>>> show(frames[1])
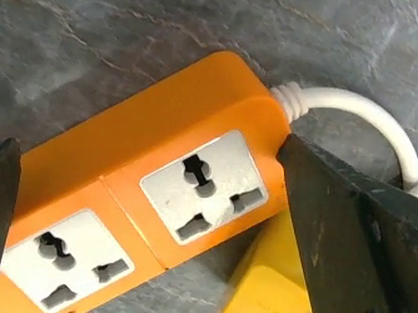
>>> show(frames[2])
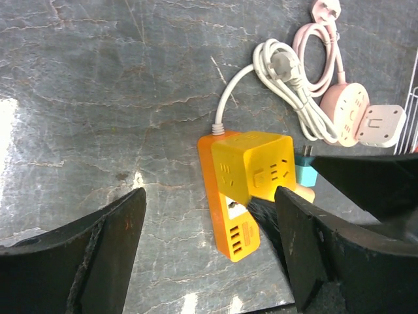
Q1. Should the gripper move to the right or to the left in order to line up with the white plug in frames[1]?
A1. left

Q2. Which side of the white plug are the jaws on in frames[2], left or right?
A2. left

